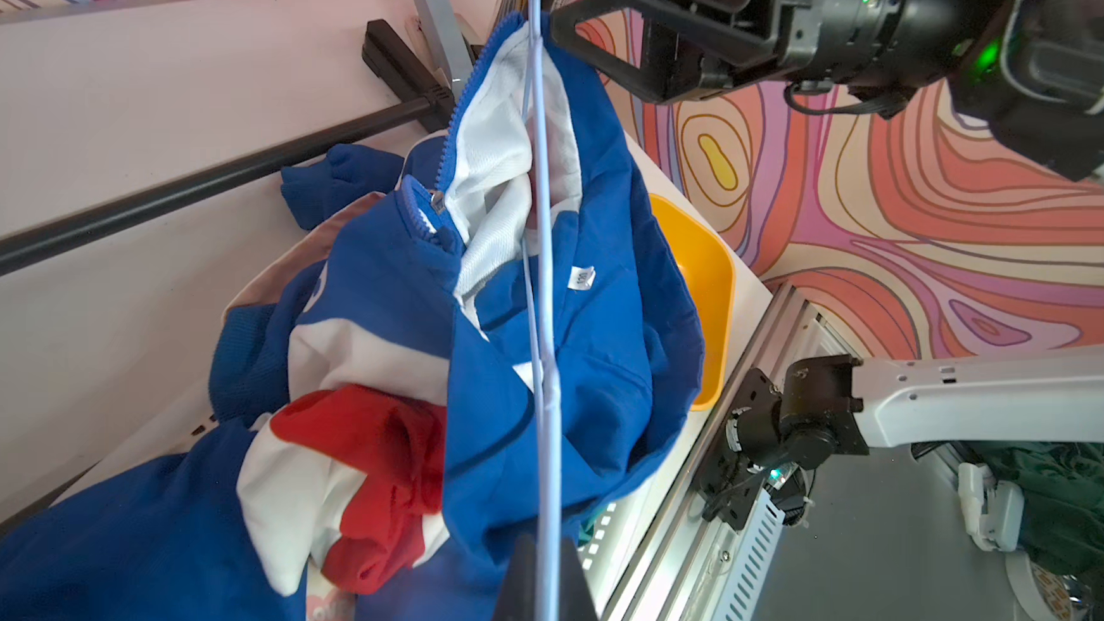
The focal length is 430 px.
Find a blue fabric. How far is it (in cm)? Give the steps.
Location: (355, 172)
Edge pixels: (287, 203), (390, 153)
Span in pixels = √((390 − 287)² + (203 − 153)²) = 114 px
Actual span ≈ 10.6 cm
Distance = focal length × actual span ÷ span in pixels = 430 × 10.6 ÷ 114 = 40.0 cm
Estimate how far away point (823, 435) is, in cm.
39.2
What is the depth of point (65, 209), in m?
0.331
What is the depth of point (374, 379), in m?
0.190
